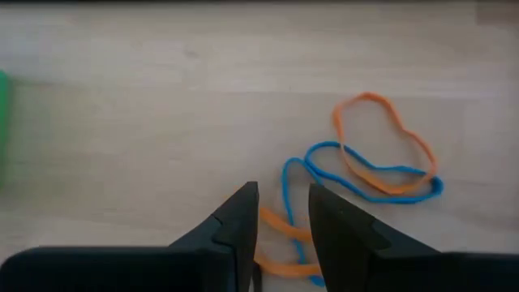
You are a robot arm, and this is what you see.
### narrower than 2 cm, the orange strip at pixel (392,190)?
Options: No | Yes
No

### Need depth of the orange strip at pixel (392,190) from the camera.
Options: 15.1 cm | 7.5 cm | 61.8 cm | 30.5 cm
15.1 cm

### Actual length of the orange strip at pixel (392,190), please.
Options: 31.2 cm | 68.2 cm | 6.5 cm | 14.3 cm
6.5 cm

